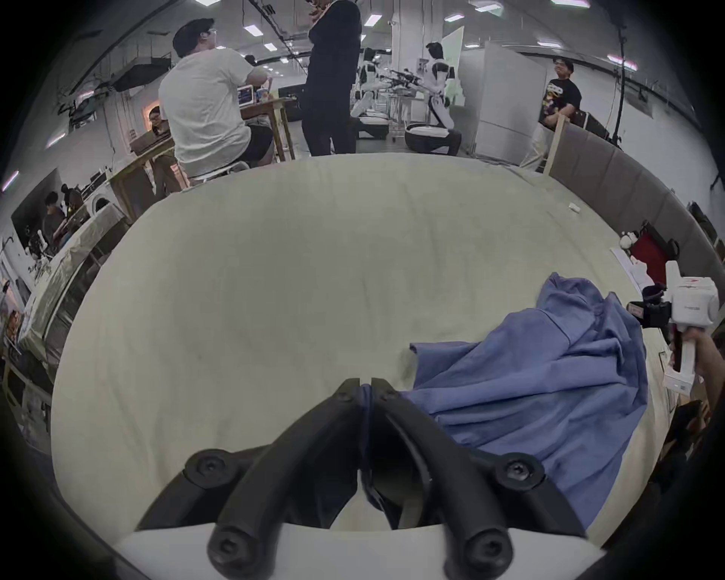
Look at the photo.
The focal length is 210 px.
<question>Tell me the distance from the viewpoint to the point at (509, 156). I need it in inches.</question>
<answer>It's roughly 87.9 inches from the lens.</answer>
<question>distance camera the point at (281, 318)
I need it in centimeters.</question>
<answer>Approximately 24.3 centimeters.</answer>
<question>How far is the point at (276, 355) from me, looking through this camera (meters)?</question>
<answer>Looks like 0.213 meters.</answer>
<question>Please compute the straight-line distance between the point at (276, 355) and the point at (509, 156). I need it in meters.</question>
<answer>That's roughly 3.609 meters.</answer>
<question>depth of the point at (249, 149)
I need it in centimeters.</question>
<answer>96.2 centimeters from the camera.</answer>
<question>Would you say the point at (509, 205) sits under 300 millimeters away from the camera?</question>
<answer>nope</answer>
